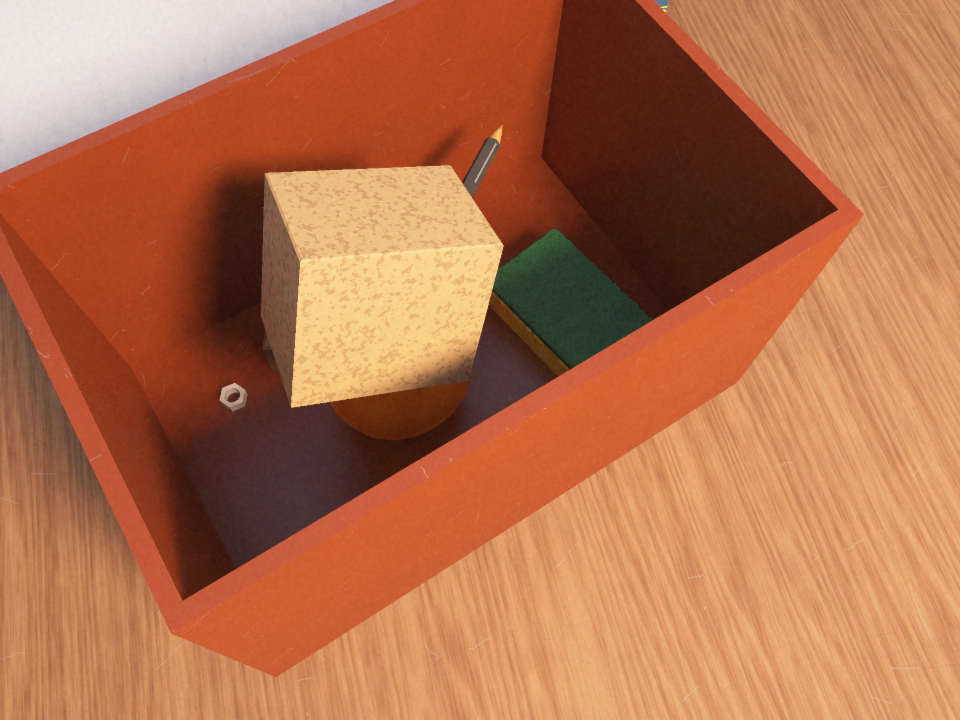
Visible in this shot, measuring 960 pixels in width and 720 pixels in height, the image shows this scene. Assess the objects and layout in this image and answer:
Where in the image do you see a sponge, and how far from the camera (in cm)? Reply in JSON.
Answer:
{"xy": [562, 303], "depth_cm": 48.1}

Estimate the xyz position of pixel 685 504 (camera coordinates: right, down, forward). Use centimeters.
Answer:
(11.2, 7.9, 46.4)

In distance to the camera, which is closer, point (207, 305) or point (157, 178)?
point (157, 178)

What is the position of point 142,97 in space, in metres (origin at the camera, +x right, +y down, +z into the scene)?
(-0.224, -0.175, 0.564)

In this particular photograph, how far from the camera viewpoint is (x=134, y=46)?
0.58m

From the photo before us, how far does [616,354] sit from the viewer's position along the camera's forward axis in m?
0.31

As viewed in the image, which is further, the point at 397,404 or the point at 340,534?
the point at 397,404

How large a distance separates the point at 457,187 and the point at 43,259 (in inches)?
7.47

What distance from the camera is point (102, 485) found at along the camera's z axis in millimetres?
287

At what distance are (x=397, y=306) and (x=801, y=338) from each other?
284 mm

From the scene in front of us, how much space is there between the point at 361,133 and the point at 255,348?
0.14 meters

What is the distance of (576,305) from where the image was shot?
0.48 metres

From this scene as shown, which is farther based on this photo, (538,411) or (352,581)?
(352,581)

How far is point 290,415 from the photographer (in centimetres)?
47.7

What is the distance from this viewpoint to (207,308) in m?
0.48

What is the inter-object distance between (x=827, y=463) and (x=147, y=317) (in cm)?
38.3

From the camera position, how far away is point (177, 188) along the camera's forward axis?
392 mm

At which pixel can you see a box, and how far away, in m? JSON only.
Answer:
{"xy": [373, 280], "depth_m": 0.321}

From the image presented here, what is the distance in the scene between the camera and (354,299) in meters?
0.32
